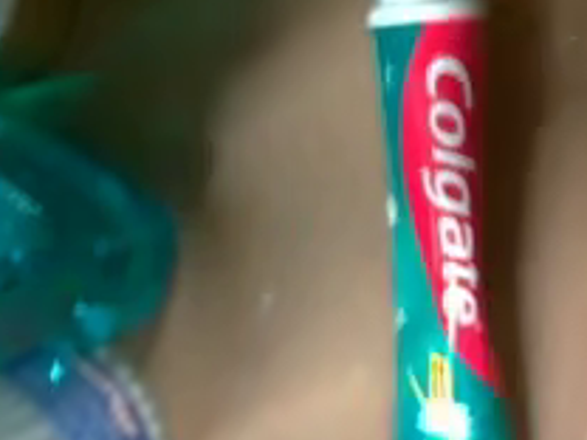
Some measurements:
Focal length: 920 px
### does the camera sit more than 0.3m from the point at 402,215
no

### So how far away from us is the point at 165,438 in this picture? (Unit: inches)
Somewhere near 8.3in.

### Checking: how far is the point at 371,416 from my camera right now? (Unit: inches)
Estimated at 7.8in.

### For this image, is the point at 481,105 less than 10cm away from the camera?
no

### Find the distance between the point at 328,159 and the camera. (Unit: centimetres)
Looks like 19.3cm.

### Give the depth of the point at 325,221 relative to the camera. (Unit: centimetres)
Maybe 19.5cm.

